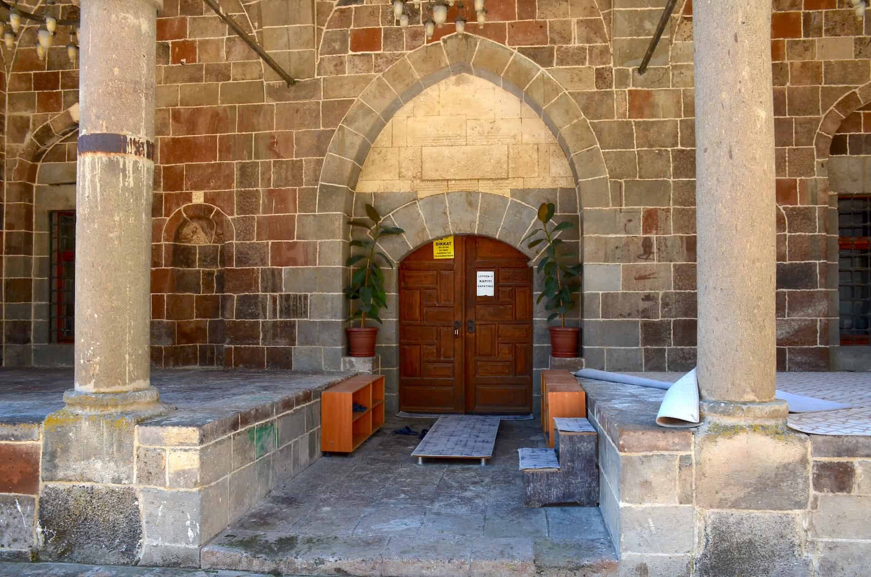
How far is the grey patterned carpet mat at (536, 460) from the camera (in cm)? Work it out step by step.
Edges: (518, 459), (557, 457)
Real size ~ 23.4 cm
Size in the image = sqrt((557 - 518)**2 + (459 - 457)**2) = 39 px
Focal length ~ 740 px
Distance from the camera = focal length * real size / size in the image = 740 * 23.4 / 39 = 444.0 cm
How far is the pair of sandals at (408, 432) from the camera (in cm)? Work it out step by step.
Edges: (393, 430), (425, 435)
Real size ~ 29.2 cm
Size in the image = sqrt((425 - 393)**2 + (435 - 430)**2) = 32 px
Distance from the camera = focal length * real size / size in the image = 740 * 29.2 / 32 = 675.2 cm
